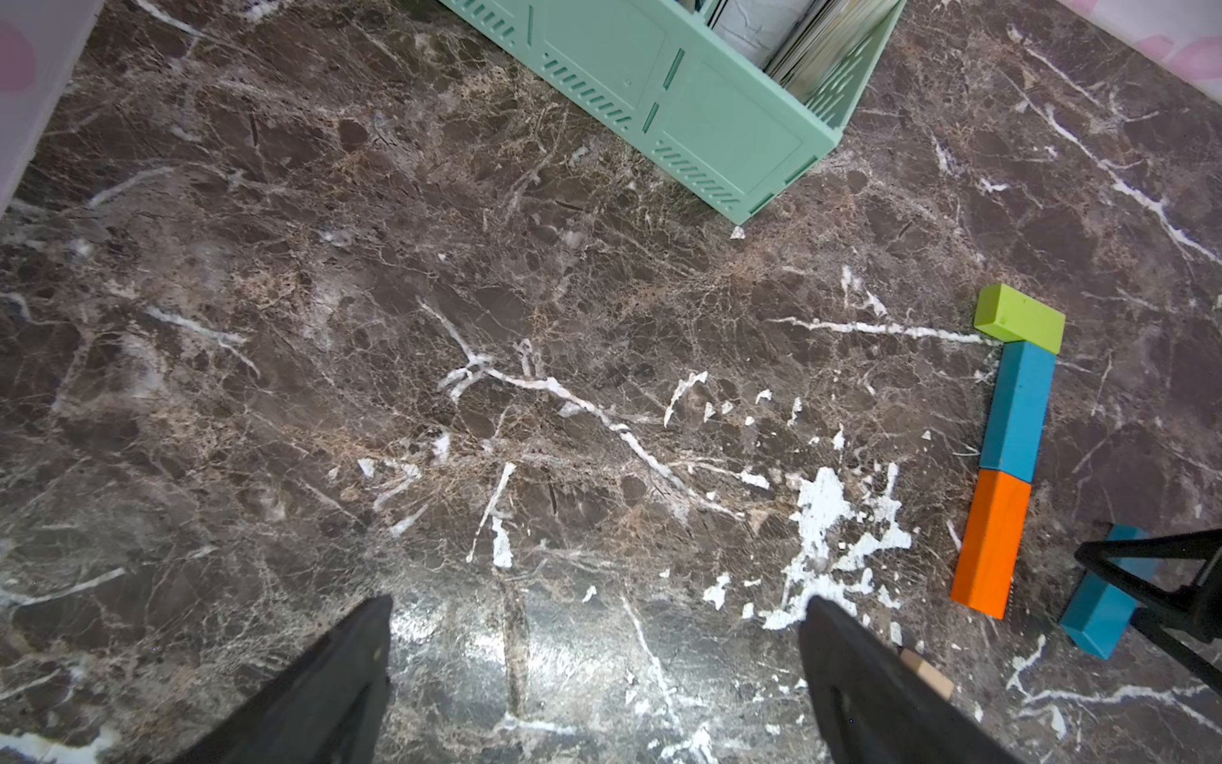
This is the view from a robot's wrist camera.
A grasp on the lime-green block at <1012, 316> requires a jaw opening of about 0.033 meters.
